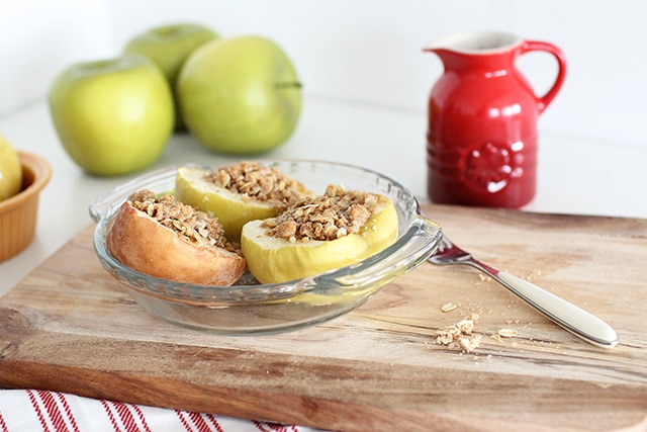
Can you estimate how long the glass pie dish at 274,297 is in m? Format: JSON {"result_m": 0.160}
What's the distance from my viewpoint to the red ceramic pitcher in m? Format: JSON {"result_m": 0.745}
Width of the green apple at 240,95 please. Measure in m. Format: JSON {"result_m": 0.084}
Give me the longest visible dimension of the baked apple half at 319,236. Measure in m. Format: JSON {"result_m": 0.078}
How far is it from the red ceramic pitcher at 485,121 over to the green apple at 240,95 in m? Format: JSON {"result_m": 0.194}
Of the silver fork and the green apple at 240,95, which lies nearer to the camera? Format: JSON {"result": "silver fork"}
